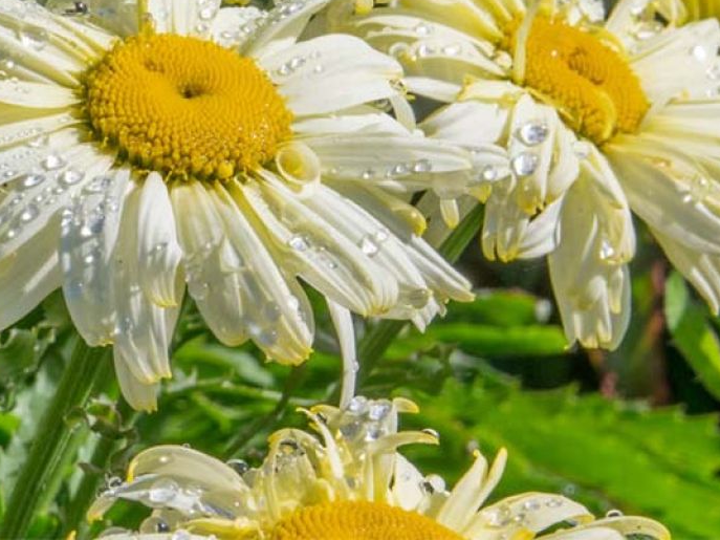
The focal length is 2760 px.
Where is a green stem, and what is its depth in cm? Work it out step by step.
Position in the image: (394, 327)
Edge pixels: (357, 374), (482, 206)
Size in the image = sqrt((482 - 357)^2 + (374 - 206)^2) = 209 px
Actual size: about 2.8 cm
Depth = focal length * actual size / size in the image = 2760 * 2.8 / 209 = 37.0 cm
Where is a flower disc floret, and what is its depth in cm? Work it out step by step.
Position in the image: (184, 107)
Edge pixels: (83, 82), (289, 133)
Size in the image = sqrt((289 - 83)^2 + (133 - 82)^2) = 212 px
Actual size: about 2.5 cm
Depth = focal length * actual size / size in the image = 2760 * 2.5 / 212 = 32.5 cm
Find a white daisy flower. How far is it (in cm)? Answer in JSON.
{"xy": [174, 160], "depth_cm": 31.8}
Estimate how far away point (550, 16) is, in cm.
37.5
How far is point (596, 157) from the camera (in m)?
0.351
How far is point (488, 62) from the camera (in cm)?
36.0
